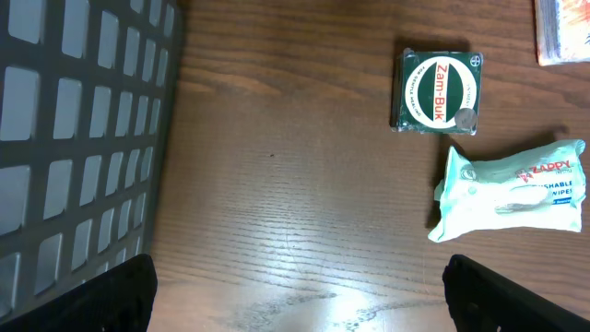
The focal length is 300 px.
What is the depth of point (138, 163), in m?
0.221
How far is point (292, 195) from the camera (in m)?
0.274
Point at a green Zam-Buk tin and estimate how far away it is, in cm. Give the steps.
Pixel: (437, 82)
Endpoints: (434, 132), (439, 52)
Span in the image = √((439 - 434)² + (132 - 52)²) = 80 px
Physical span ≈ 6.2 cm
Distance from the camera = focal length × physical span / span in the image = 300 × 6.2 / 80 = 23.2 cm
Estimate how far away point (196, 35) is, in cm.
26.4
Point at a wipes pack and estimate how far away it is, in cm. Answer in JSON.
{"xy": [521, 190], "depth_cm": 22.4}
